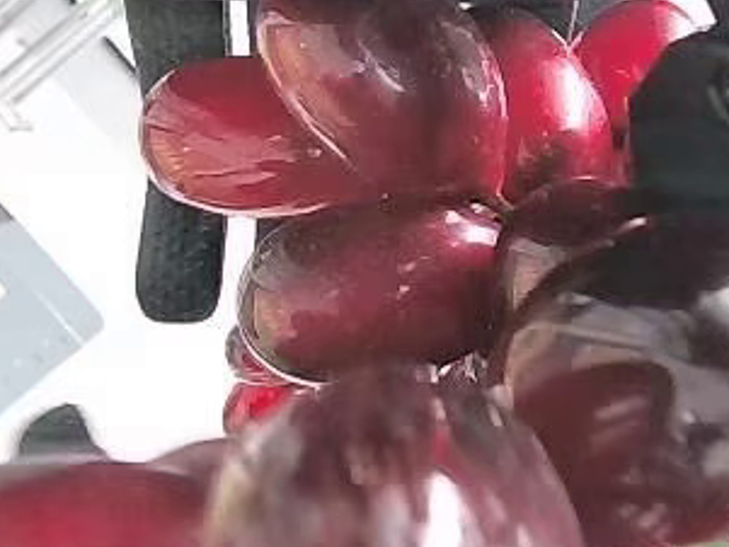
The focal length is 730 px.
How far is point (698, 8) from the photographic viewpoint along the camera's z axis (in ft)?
0.321

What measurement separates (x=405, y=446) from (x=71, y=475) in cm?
2.8

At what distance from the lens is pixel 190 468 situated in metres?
0.062

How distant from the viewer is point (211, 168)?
0.089 metres

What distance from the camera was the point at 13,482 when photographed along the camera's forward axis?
0.060m

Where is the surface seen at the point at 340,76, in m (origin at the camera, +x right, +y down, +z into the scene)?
(-0.002, -0.020, 0.074)

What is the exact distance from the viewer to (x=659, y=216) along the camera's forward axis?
0.063 meters

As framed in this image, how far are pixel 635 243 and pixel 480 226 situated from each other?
21mm

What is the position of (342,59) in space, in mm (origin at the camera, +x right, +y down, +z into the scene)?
(-2, -22, 74)

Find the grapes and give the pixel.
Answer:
(420,197)

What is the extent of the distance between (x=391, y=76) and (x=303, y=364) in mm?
33

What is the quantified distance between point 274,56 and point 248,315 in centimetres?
2.9

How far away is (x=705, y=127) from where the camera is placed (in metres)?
0.061

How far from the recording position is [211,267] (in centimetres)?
13.9

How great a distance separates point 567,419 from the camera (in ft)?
0.195
